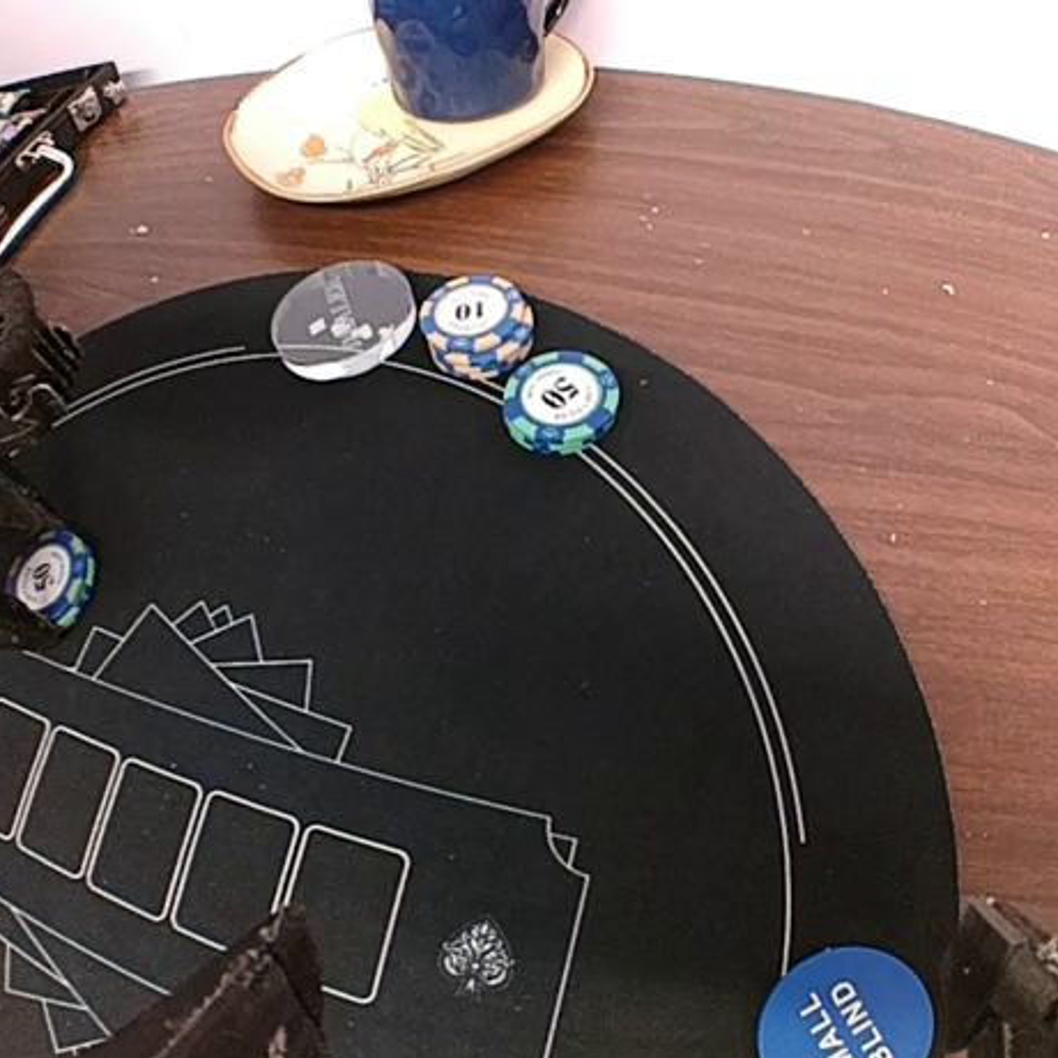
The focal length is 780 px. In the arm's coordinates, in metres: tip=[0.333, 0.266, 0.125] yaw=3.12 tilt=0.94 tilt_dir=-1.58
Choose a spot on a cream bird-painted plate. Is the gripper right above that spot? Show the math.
Cream bird-painted plate: pixel (320, 132)
Where the gripper would land: (649, 961)
Error right in the image ≈ -0.170 m
Error up in the image ≈ 0.379 m
Image right, in the arm's axes = (cos(yaw), sin(yaw)) = (cos(3.12), sin(3.12)) = (-1.000, 0.022)
Image up, in the arm's axes = (-sin(yaw), cos(yaw)) = (-0.022, -1.000)
Move = error right · image right + error up · image up = -0.170 · (-1.000, 0.022) + 0.379 · (-0.022, -1.000) = (0.162, -0.383) m
Goal = tip + move = (0.333, 0.266) + (0.162, -0.383) = (0.495, -0.117) m
Distance to move = √(0.162² + (-0.383)²) = 0.416 m
Lined up (within 0.02 m)? 0.416 ≥ 0.02, so no
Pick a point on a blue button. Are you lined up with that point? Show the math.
Blue button: pixel (845, 1033)
Where the gripper would land: (649, 961)
Error right in the image ≈ 0.052 m
Error up in the image ≈ -0.024 m
Image right, in the arm's axes = (cos(yaw), sin(yaw)) = (cos(3.12), sin(3.12)) = (-1.000, 0.022)
Image up, in the arm's axes = (-sin(yaw), cos(yaw)) = (-0.022, -1.000)
Move = error right · image right + error up · image up = 0.052 · (-1.000, 0.022) + (-0.024) · (-0.022, -1.000) = (-0.051, 0.025) m
Goal = tip + move = (0.333, 0.266) + (-0.051, 0.025) = (0.282, 0.291) m
Distance to move = √((-0.051)² + 0.025²) = 0.057 m
Lined up (within 0.02 m)? 0.057 ≥ 0.02, so no
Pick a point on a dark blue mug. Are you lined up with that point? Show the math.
Dark blue mug: pixel (463, 56)
Where the gripper would land: (649, 961)
Error right in the image ≈ -0.081 m
Error up in the image ≈ 0.363 m
Image right, in the arm's axes = (cos(yaw), sin(yaw)) = (cos(3.12), sin(3.12)) = (-1.000, 0.022)
Image up, in the arm's axes = (-sin(yaw), cos(yaw)) = (-0.022, -1.000)
Move = error right · image right + error up · image up = -0.081 · (-1.000, 0.022) + 0.363 · (-0.022, -1.000) = (0.073, -0.365) m
Goal = tip + move = (0.333, 0.266) + (0.073, -0.365) = (0.406, -0.099) m
Distance to move = √(0.073² + (-0.365)²) = 0.372 m
Lined up (within 0.02 m)? 0.372 ≥ 0.02, so no
